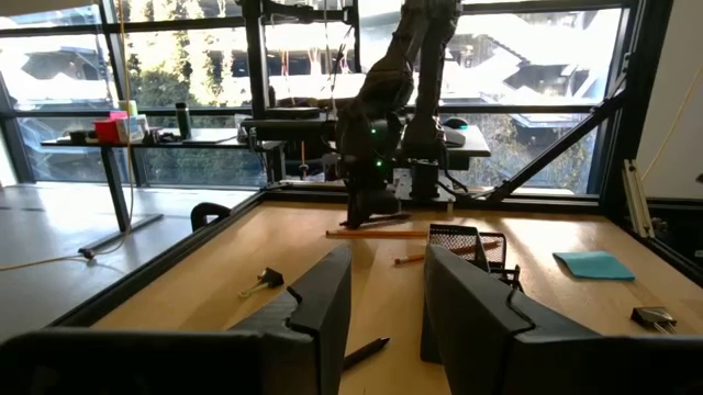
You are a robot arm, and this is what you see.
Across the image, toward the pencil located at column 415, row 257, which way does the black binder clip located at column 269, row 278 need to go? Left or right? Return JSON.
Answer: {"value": "right"}
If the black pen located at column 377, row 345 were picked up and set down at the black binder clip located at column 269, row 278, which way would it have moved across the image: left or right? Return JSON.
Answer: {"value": "left"}
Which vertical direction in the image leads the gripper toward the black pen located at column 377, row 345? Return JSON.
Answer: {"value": "down"}
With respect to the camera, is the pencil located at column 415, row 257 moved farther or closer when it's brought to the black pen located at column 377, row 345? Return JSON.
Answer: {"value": "closer"}
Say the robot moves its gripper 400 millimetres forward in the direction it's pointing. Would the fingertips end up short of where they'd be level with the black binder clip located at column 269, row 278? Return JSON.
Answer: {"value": false}
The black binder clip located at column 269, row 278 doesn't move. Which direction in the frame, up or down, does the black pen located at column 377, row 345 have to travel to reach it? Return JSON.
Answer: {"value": "up"}
